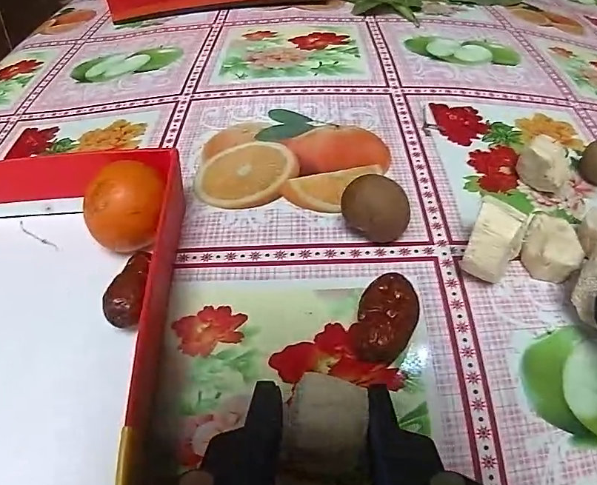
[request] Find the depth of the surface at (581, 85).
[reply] About 269 millimetres.
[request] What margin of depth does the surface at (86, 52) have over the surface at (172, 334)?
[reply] About 174 millimetres.
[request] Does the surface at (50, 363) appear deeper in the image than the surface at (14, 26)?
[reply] No.
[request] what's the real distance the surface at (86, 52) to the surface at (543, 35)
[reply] About 387 millimetres.
